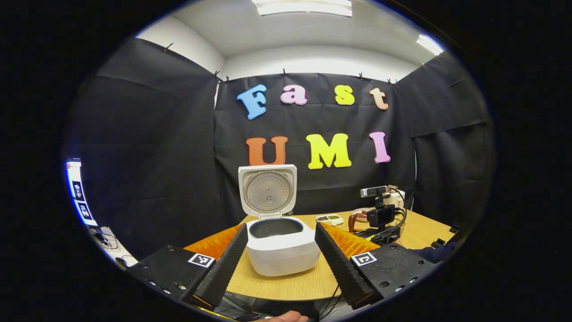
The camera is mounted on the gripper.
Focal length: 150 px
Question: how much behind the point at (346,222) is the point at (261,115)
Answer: 362 mm

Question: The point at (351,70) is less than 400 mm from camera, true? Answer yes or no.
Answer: no

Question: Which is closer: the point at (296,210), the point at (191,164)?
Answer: the point at (191,164)

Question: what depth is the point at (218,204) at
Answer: 1014 mm

